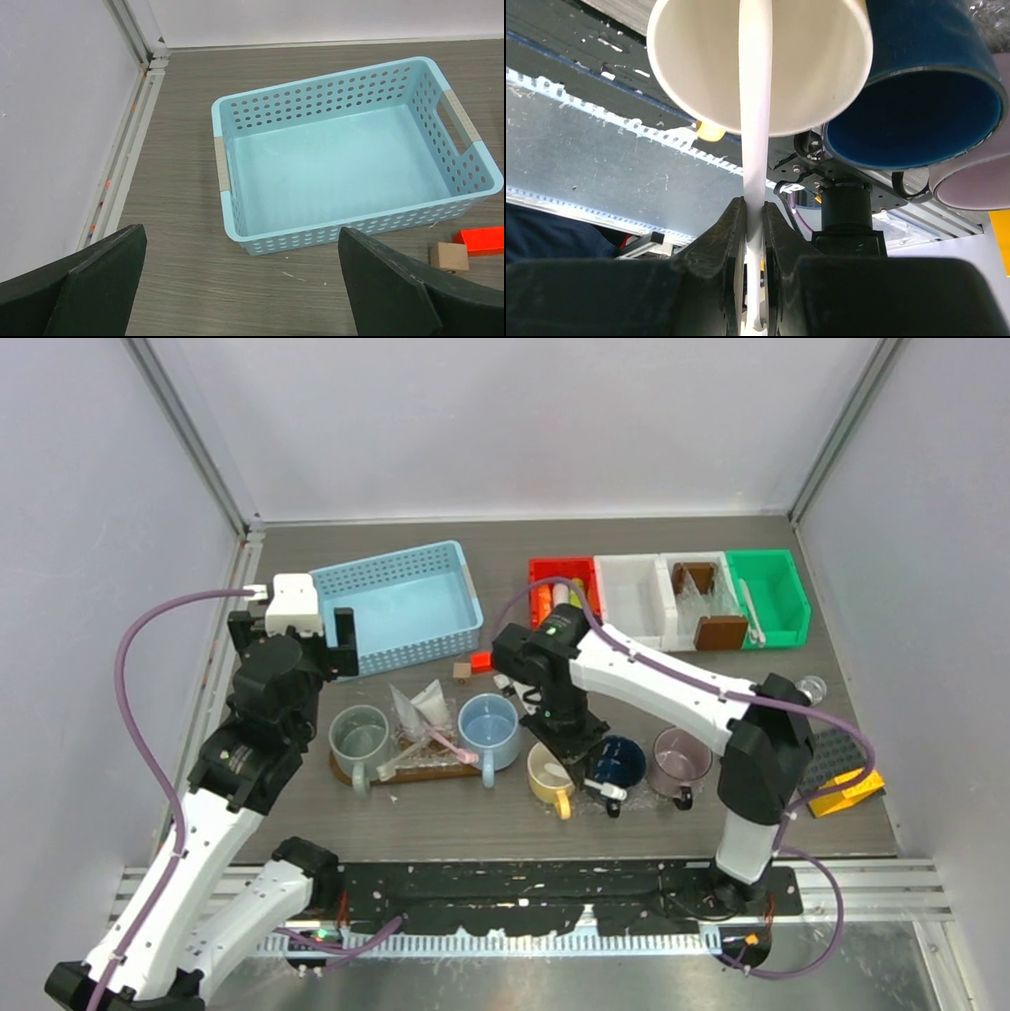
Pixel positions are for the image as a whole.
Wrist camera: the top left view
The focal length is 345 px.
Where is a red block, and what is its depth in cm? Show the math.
Pixel: (482, 239)
Endpoints: (482, 227), (485, 255)
Span in pixels = sqrt((485 - 482)^2 + (255 - 227)^2) = 28 px
Actual span ≈ 3.1 cm
Depth = focal length * actual span / span in pixels = 345 * 3.1 / 28 = 38.2 cm
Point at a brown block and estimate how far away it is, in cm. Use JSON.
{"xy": [449, 256], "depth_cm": 37.6}
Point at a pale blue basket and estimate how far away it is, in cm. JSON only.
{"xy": [345, 183], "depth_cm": 46.6}
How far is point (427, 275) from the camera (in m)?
0.089
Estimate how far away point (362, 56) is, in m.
0.580
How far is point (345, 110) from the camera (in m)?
0.510
